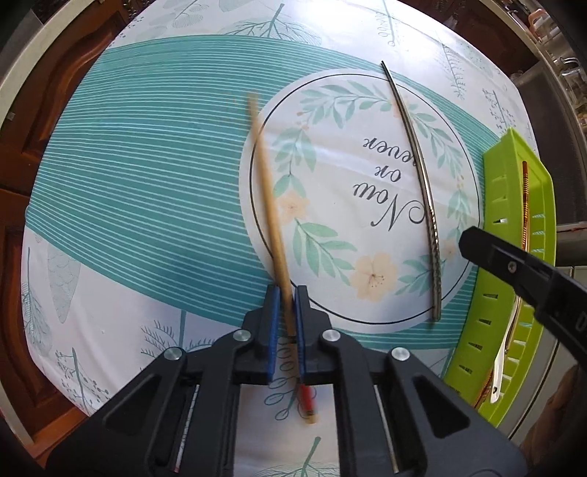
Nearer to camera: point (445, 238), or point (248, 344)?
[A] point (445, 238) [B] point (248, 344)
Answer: B
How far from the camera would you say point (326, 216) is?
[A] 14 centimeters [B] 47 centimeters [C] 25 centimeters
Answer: A
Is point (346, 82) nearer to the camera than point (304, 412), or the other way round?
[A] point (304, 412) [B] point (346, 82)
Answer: A
